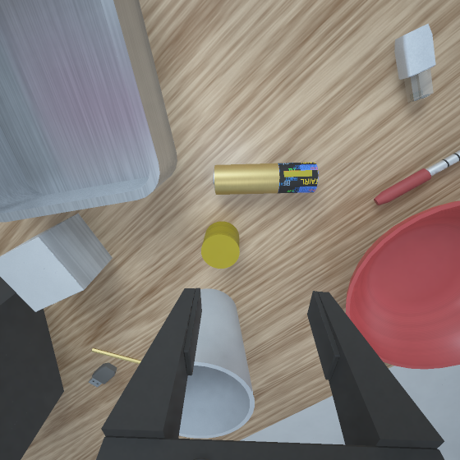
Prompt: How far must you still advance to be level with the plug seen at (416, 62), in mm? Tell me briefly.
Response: Approx. 100 mm.

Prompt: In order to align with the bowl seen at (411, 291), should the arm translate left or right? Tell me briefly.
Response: Right, no doubt.

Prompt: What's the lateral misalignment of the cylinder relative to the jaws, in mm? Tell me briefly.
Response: 20 mm to the left, approximately.

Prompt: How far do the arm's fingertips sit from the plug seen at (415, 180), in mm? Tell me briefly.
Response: 152 mm from the fingertips.

